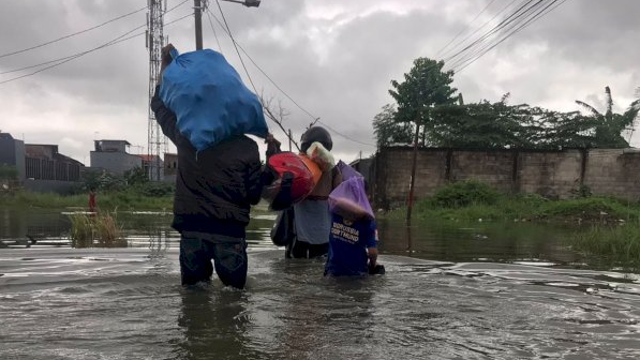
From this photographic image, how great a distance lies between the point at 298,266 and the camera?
19.3 ft

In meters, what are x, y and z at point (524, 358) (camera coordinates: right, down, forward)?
(1.14, 1.00, 2.90)

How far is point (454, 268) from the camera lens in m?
6.61

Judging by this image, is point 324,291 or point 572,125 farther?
point 572,125

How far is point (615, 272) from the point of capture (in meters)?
6.36

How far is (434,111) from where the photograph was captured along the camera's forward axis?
3200cm

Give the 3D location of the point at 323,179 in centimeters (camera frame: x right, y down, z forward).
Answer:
(4, -1, 578)

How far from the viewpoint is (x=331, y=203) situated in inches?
187

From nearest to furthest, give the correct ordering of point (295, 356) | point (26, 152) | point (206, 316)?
point (295, 356)
point (206, 316)
point (26, 152)

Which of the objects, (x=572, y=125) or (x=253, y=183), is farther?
(x=572, y=125)

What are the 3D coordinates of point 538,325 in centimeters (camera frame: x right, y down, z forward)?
(153, 102, 364)

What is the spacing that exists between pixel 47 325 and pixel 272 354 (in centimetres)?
155

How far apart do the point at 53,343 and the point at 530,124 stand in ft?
110

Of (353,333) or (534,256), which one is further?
(534,256)

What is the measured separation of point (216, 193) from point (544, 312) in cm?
269

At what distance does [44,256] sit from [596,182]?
23.7 metres

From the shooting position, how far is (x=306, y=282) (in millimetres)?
5033

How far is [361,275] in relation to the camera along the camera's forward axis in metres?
5.06

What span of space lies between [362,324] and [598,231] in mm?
7675

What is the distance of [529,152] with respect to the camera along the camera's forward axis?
24.8m

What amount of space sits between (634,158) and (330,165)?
23.1 metres

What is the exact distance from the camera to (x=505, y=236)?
1226 centimetres

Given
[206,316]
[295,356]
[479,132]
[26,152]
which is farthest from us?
[26,152]
